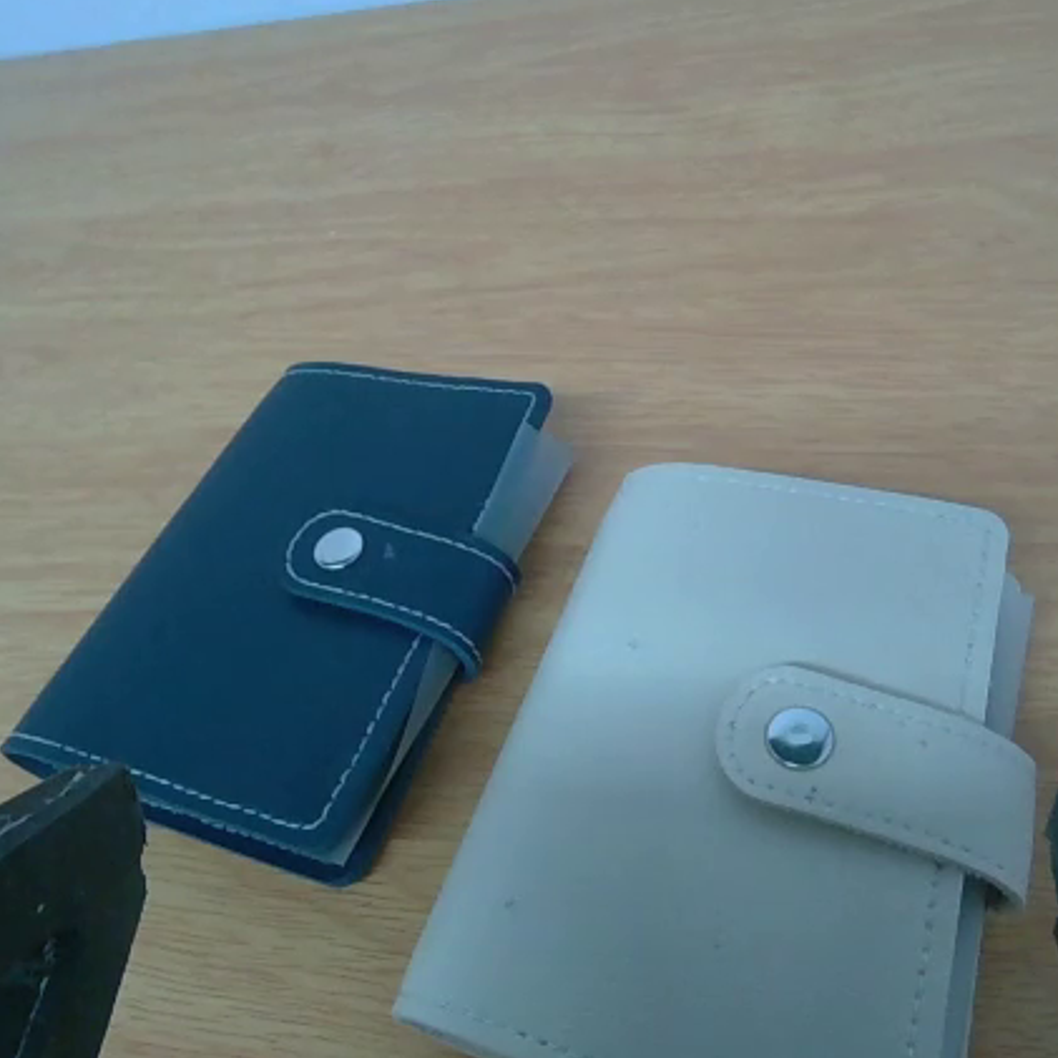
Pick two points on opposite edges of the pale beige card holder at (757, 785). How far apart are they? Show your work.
True size: about 7.7 cm
Edges: (522, 712), (1025, 889)
Size in pixels = sqrt((1025 - 522)^2 + (889 - 712)^2) = 533 px
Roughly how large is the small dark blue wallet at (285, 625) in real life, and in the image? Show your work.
True size: about 10.2 cm
Edges: (173, 827), (425, 375)
Size in pixels = sqrt((425 - 173)^2 + (827 - 375)^2) = 518 px
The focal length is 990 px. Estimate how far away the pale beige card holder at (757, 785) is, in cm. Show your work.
Depth = focal length * true size / size in pixels = 990 * 7.7 / 533 = 14.3 cm
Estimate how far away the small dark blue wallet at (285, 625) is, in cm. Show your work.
Depth = focal length * true size / size in pixels = 990 * 10.2 / 518 = 19.5 cm
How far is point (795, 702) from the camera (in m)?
0.15
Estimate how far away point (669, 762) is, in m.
0.15
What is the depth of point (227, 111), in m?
0.38
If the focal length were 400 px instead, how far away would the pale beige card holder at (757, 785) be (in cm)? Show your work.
Depth = focal length * true size / size in pixels = 400 * 7.7 / 533 = 5.8 cm
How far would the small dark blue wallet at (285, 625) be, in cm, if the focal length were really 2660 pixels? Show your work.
Depth = focal length * true size / size in pixels = 2660 * 10.2 / 518 = 52.4 cm
